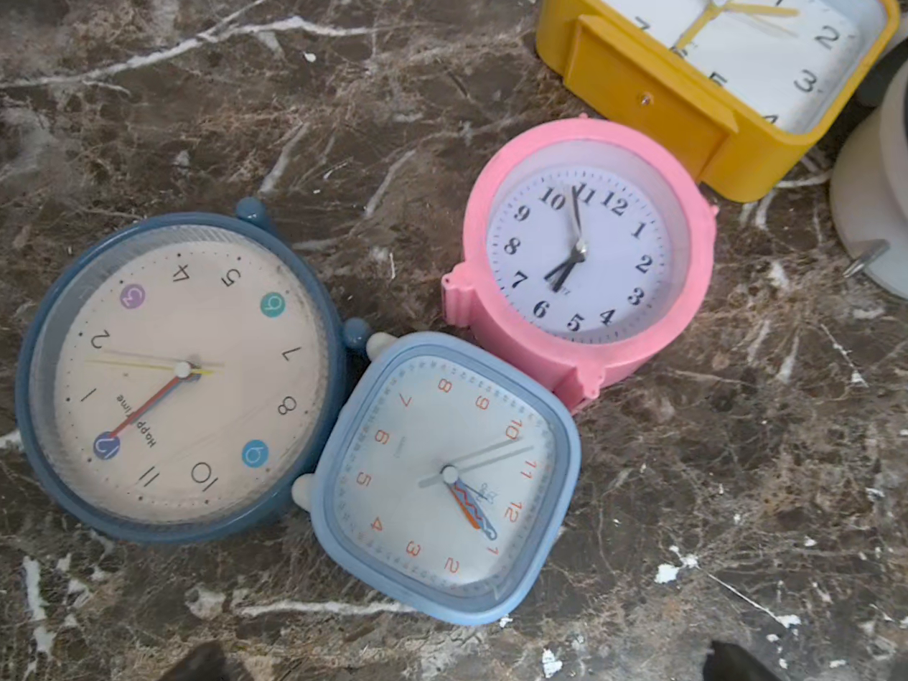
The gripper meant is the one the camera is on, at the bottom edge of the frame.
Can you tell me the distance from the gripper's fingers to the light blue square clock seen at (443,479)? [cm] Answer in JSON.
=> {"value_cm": 9.0}
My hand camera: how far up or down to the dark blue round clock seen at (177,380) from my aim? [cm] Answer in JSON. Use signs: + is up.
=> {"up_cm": 0.8}
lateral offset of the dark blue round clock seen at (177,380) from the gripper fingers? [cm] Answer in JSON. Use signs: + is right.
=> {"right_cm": -11.5}
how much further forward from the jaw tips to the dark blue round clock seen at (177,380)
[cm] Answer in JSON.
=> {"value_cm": 11.2}
